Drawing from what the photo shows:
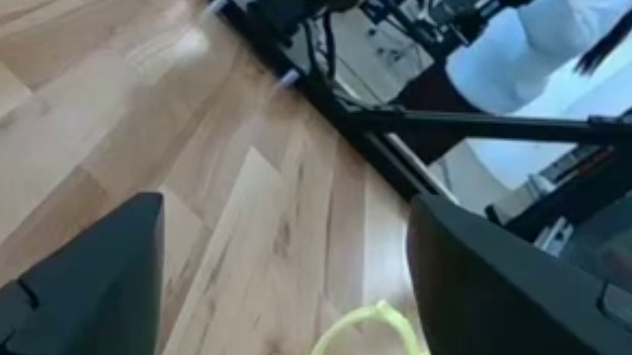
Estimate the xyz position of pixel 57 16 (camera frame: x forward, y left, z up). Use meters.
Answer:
(0.444, 0.173, 0.107)

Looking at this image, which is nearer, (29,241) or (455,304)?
(455,304)

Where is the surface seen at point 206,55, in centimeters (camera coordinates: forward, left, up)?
(60.8, 9.8, 10.9)

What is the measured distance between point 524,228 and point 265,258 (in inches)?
16.68

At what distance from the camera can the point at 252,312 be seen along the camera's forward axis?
0.407 meters

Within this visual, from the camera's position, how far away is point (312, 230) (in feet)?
1.794

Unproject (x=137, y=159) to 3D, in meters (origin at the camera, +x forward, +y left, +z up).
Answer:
(0.412, 0.108, 0.011)

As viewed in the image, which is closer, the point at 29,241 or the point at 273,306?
the point at 29,241

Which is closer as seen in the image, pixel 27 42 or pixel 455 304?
pixel 455 304

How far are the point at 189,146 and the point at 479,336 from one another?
1.326 feet

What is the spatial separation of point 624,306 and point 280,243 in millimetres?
420

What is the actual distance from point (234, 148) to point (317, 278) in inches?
4.51

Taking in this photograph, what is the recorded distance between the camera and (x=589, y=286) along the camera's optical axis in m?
0.080

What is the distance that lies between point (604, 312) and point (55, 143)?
33.0 cm

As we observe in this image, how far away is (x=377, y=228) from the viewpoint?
659 mm

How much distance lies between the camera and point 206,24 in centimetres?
65.8

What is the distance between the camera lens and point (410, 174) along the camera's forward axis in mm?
783

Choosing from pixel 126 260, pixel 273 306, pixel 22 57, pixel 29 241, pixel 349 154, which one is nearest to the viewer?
pixel 126 260

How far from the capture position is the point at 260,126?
599 millimetres

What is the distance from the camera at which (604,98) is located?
3.759 m

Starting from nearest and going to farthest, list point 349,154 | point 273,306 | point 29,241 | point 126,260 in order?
point 126,260 < point 29,241 < point 273,306 < point 349,154

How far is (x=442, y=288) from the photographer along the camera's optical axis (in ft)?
0.318

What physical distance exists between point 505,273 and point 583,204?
73.7 cm
